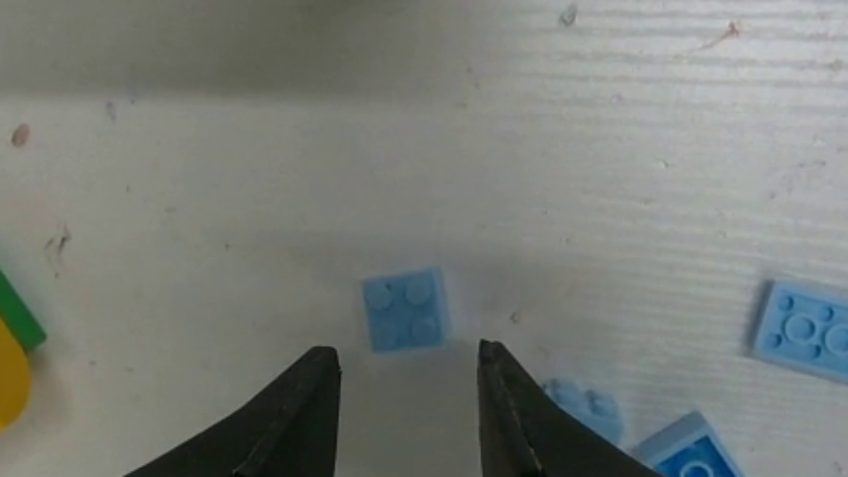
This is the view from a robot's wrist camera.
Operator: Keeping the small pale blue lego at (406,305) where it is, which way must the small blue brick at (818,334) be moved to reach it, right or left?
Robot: left
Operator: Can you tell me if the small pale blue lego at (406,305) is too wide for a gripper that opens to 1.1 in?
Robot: no
